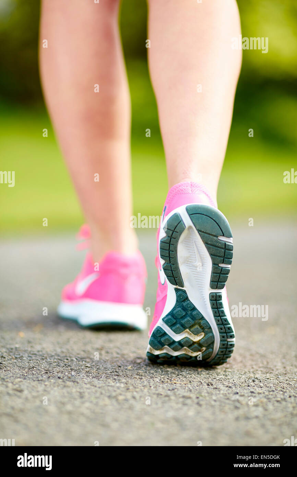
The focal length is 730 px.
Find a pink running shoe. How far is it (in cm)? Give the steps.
Location: (192, 281)
Edge pixels: (191, 364), (194, 182)
Size in the image = √((194 − 191)² + (364 − 182)²) = 182 px
Actual size ≈ 21.5 cm
Distance = focal length × actual size / size in the image = 730 × 21.5 / 182 = 86.2 cm
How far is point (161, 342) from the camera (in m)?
0.875
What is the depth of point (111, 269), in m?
1.141
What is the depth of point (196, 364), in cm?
91.3
